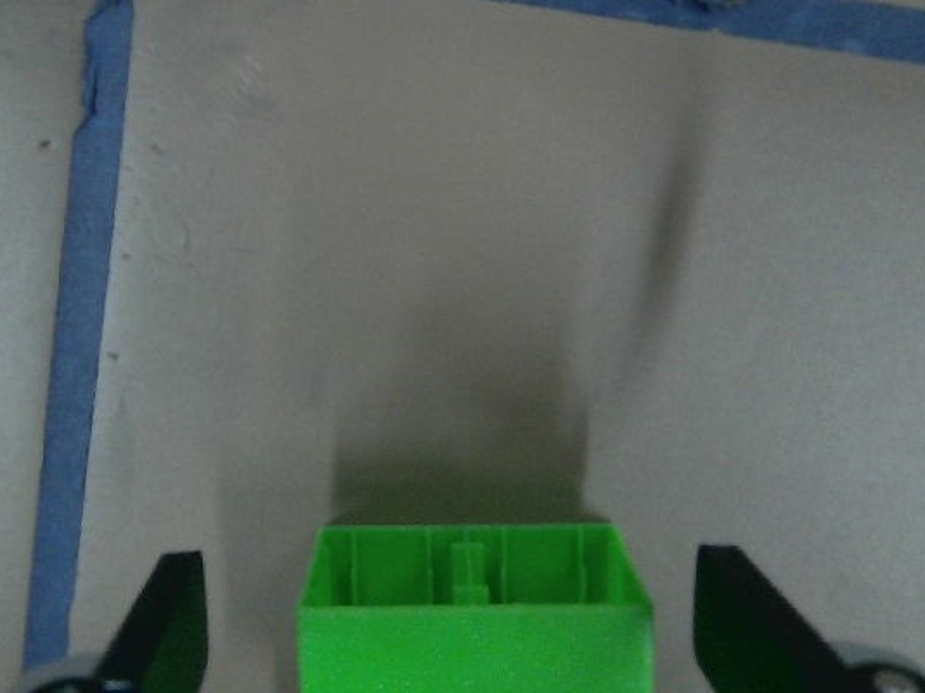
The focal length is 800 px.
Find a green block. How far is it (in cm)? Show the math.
Pixel: (473, 636)
Endpoints: (298, 608), (650, 608)
Size in pixels = 650 - 298 = 352 px
Real size ~ 6.1 cm
Depth = focal length * real size / size in pixels = 800 * 6.1 / 352 = 13.9 cm
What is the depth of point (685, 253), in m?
0.16
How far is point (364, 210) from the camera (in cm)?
16.3
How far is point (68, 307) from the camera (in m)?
0.17
